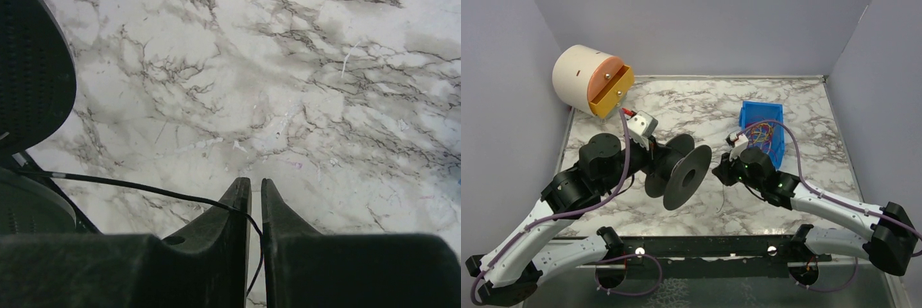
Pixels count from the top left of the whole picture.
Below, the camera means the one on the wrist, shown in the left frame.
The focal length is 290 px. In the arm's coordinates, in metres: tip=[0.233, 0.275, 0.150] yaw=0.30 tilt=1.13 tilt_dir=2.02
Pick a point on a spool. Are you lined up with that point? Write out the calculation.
Spool: pixel (19, 72)
Going straight down, the gripper lands at: (303, 200)
Offset right in the picture: about -0.068 m
Offset up in the picture: about 0.037 m
Picture right, in the arm's axes = (cos(yaw), sin(yaw)) = (cos(0.30), sin(0.30)) = (0.955, 0.296)
Picture up, in the arm's axes = (-sin(yaw), cos(yaw)) = (-0.296, 0.955)
Move = offset right * picture right + offset up * picture up = -0.068 * (0.955, 0.296) + 0.037 * (-0.296, 0.955) = (-0.076, 0.015) m
Target = tip + move = (0.233, 0.275) + (-0.076, 0.015) = (0.157, 0.290) m
Distance to move = sqrt((-0.076)^2 + 0.015^2) = 0.077 m
Lined up (within 0.02 m)? 0.077 >= 0.02, so no
